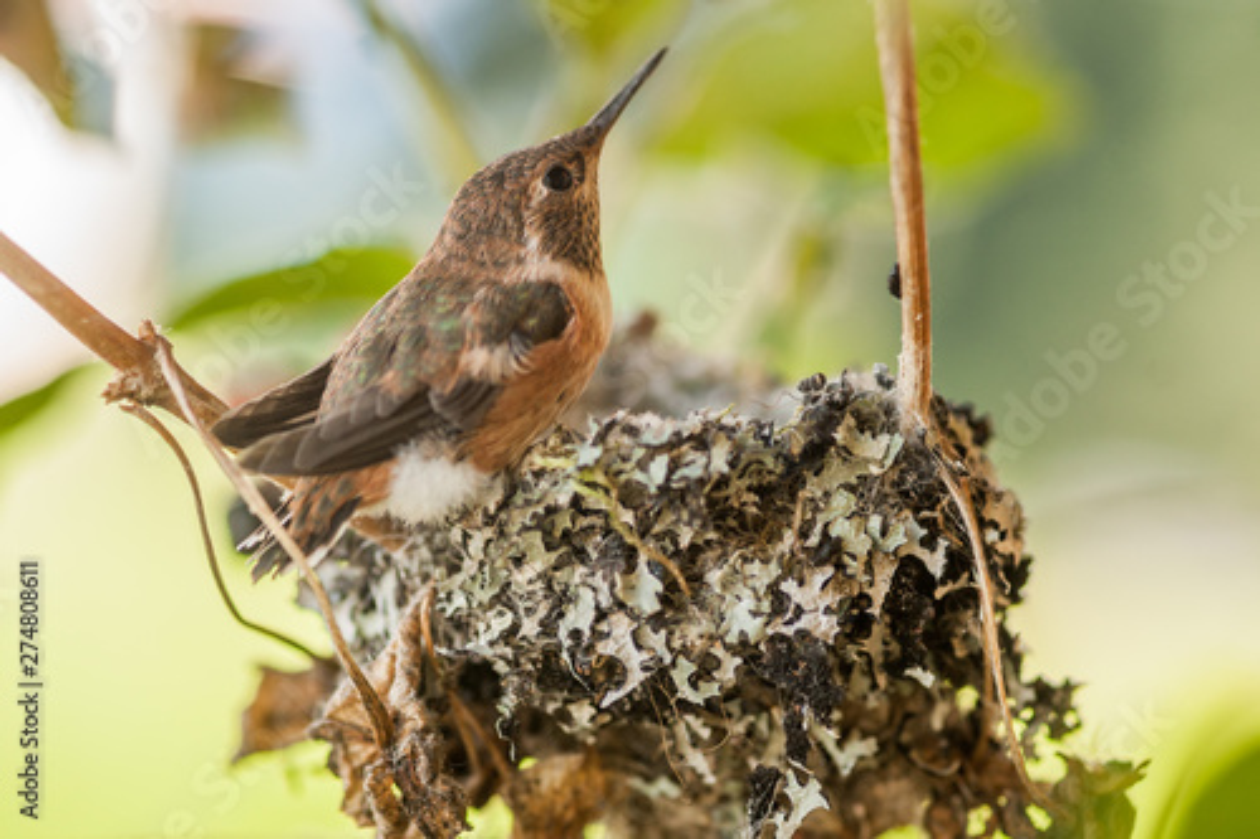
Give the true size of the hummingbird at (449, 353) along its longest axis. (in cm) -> 6.3 cm
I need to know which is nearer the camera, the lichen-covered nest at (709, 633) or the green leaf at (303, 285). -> The lichen-covered nest
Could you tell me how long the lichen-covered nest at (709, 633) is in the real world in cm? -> 6.8 cm
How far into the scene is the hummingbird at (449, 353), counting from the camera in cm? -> 15.6 cm
